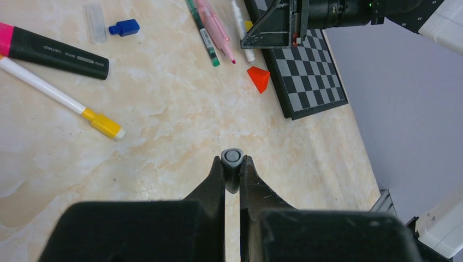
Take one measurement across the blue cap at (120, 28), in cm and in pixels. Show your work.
Physical size ≈ 3.4 cm
Endpoints: (109, 32), (138, 24)
Apparent size = √((138 - 109)² + (32 - 24)²) = 30 px
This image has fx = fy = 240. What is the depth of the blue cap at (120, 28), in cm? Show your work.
Depth = focal length × physical size / apparent size = 240 × 3.4 / 30 = 27.2 cm
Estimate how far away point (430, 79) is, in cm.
64.5
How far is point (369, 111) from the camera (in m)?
0.76
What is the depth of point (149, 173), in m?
0.25
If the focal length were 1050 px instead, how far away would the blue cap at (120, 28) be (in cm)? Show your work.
Depth = focal length × physical size / apparent size = 1050 × 3.4 / 30 = 119.0 cm
